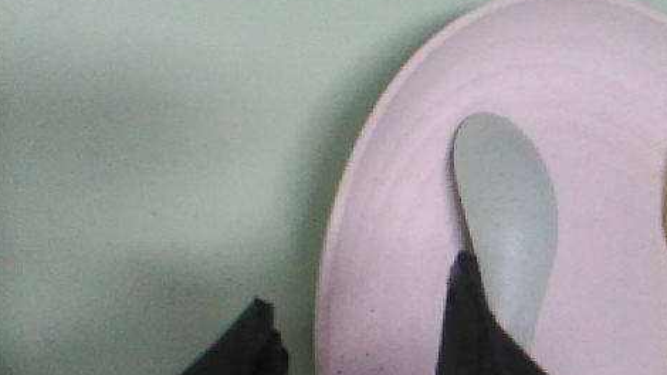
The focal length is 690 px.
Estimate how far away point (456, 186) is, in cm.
20.7
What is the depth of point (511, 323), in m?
0.201
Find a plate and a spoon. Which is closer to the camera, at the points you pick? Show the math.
Plate: at (602, 80), depth: about 24.6 cm
Spoon: at (505, 186), depth: about 20.4 cm
Compare the depths: 20.4 < 24.6
Closer: spoon
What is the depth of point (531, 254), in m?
0.205
